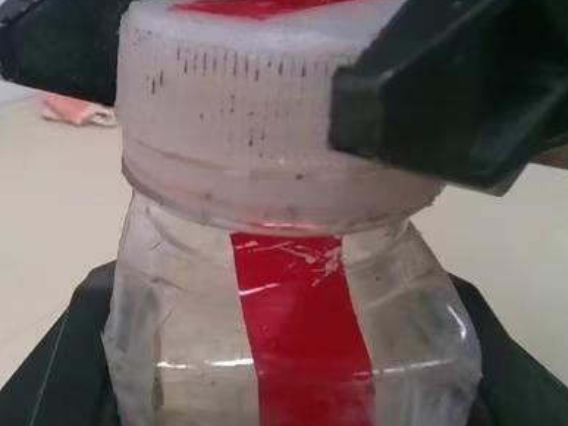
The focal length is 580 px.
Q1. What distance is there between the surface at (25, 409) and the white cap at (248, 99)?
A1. 0.040m

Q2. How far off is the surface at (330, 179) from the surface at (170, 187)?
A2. 0.016m

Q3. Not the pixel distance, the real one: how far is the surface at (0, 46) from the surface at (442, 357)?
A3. 0.059m

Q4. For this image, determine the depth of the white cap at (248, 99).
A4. 0.056m

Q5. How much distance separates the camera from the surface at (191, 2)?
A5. 0.061m

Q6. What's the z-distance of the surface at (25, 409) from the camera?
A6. 0.059m

